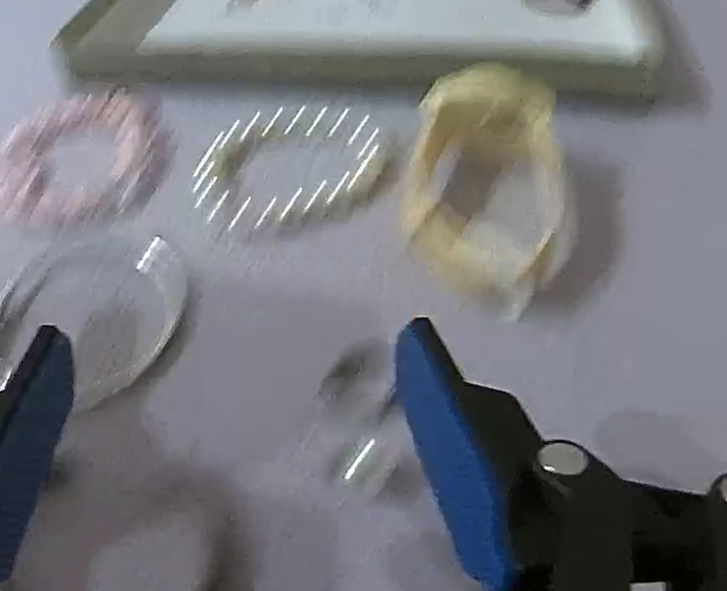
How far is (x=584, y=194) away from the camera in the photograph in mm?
241

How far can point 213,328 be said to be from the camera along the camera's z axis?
0.21 m

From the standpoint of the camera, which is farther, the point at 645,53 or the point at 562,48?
the point at 562,48

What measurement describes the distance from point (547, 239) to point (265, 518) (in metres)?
0.12

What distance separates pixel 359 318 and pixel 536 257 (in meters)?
0.06

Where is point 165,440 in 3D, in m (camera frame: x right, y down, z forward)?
(-0.057, 0.045, 0.186)

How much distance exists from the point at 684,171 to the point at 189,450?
21.7 cm

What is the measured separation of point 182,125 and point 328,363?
147 millimetres

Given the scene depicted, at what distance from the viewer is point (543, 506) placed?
0.08 m

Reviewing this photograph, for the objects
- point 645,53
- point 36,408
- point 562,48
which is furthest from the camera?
point 562,48

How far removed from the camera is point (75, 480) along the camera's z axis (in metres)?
0.18

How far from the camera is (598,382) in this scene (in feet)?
0.63

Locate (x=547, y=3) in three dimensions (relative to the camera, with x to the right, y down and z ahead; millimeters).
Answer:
(111, -159, 333)

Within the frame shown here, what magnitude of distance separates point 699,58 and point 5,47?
0.42m

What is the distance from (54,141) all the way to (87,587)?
0.704 feet

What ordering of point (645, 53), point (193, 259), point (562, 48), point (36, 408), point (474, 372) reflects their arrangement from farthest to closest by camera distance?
point (562, 48) → point (645, 53) → point (193, 259) → point (474, 372) → point (36, 408)

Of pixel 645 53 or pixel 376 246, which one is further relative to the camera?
pixel 645 53

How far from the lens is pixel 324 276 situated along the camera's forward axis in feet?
0.73

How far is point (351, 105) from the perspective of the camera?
0.923 feet

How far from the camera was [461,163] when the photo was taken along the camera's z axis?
0.26m

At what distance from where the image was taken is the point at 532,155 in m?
0.23

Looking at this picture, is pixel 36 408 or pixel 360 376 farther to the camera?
pixel 360 376

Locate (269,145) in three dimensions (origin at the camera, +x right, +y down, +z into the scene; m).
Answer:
(-0.040, -0.063, 0.267)
